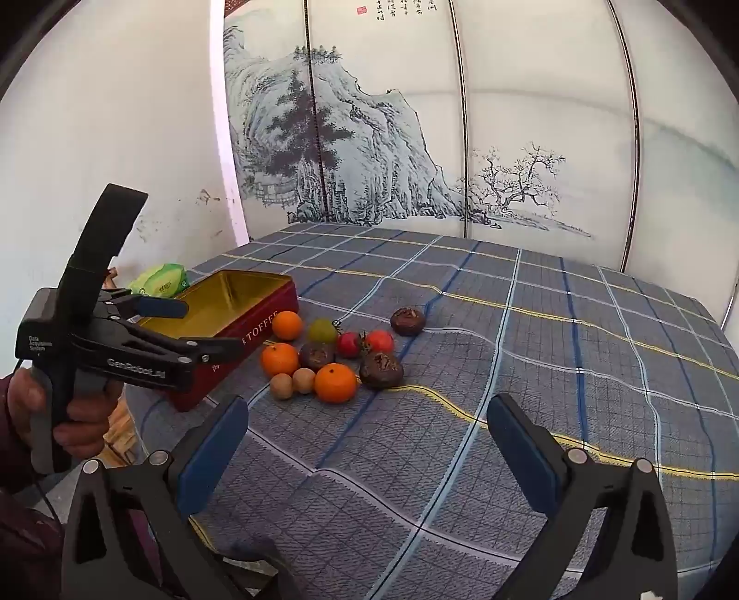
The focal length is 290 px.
Query: What is the distance between the camera and the spot at pixel <265, 189>? Answer in a sentence.
Result: The spot at pixel <265, 189> sits 105.9 cm from the camera.
Query: Estimate how far the spot at pixel <495, 509> lies from the spot at pixel <485, 229> in the physical scene. Answer in a sentence.
Result: In the real scene, the spot at pixel <485, 229> and the spot at pixel <495, 509> are separated by 76.2 cm, point to point.
Query: Distance of the spot at pixel <140, 238> from the lens? Answer in a sentence.
Result: From where the picture was taken, the spot at pixel <140, 238> is about 86.7 cm away.
Query: Work out whether the spot at pixel <377, 256> or the spot at pixel <369, 458> is the more distant one. Answer in a sentence.
Result: Of the spot at pixel <377, 256> and the spot at pixel <369, 458>, the one farther from the camera is the spot at pixel <377, 256>.
Query: How much extra distance from the camera does the spot at pixel <187, 405> have compared with the spot at pixel <495, 509>? Answer in a sentence.
Result: Subtracting the depth of the spot at pixel <495, 509> from that of the spot at pixel <187, 405> gives 9.3 cm.
Query: Estimate how far from the lens the spot at pixel <485, 229> is. Answer in a sentence.
Result: In camera coordinates, the spot at pixel <485, 229> has a depth of 75.7 cm.
Query: Estimate, in the real 3D scene, the distance from the spot at pixel <377, 256> to the spot at pixel <265, 189>. Answer in a sentence.
Result: distance from the spot at pixel <377, 256> to the spot at pixel <265, 189> is roughly 76.4 cm
